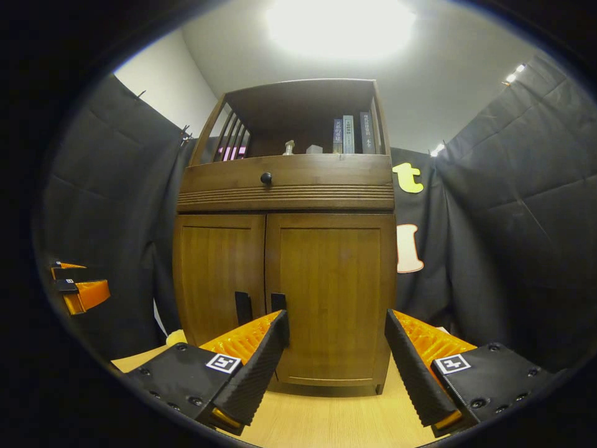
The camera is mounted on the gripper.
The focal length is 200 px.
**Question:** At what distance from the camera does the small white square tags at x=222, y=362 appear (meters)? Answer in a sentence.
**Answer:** The small white square tags at x=222, y=362 is at a depth of 0.067 meters.

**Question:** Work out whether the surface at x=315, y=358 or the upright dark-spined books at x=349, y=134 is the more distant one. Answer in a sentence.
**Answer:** Looking at the surface at x=315, y=358 and the upright dark-spined books at x=349, y=134, the one further back is the upright dark-spined books at x=349, y=134.

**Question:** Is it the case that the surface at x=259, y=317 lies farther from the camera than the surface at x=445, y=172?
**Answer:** no

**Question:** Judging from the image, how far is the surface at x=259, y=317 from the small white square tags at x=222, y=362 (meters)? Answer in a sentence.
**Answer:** Taking depth into account, the surface at x=259, y=317 and the small white square tags at x=222, y=362 are 0.367 meters apart.

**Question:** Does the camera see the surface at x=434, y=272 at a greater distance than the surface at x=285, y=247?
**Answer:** yes

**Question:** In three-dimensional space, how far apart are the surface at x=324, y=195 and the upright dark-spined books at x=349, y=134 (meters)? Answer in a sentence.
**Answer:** The vector from the surface at x=324, y=195 to the upright dark-spined books at x=349, y=134 has a length of 0.338 meters.

